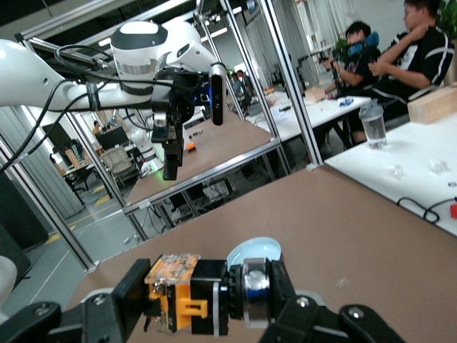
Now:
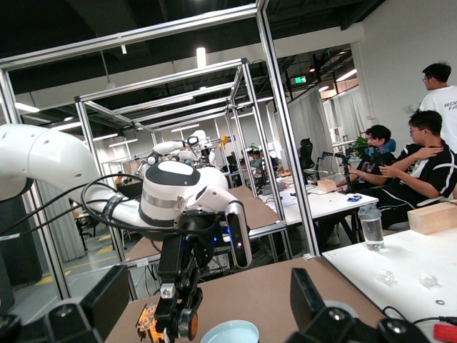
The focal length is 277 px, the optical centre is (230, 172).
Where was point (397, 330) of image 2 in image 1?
on the gripper
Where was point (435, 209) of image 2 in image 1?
[436, 96]
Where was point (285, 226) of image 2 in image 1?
[280, 142]
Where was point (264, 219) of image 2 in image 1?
[257, 139]
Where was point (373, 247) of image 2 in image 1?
[376, 146]
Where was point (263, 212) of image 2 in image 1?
[254, 133]
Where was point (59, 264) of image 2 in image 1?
[61, 221]
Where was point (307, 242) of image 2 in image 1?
[307, 153]
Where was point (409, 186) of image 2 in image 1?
[399, 81]
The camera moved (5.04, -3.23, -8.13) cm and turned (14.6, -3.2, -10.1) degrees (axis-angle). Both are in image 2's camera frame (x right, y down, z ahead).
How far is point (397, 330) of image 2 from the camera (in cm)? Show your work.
Same point in image 1: it moves with the camera, so can't triangulate
Depth ≈ 9.3 cm
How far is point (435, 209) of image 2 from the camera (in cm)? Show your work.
Same point in image 1: (436, 96)
Lens distortion: small
Without the rotation = (436, 96) rotated by (-14.6, 3.2, 10.1) degrees = (461, 205)
Shift in x = 461 − 435 = 26 px
Pixels from centre = 461 − 230 = 231 px
Depth = (focal length × move right − pixels from centre × move ahead) / shift = (277 × 5.04 − 231 × (-8.13)) / 26 = (1396.08 − (-1878.03)) / 26 = 3274.11 / 26 = 125.9 cm
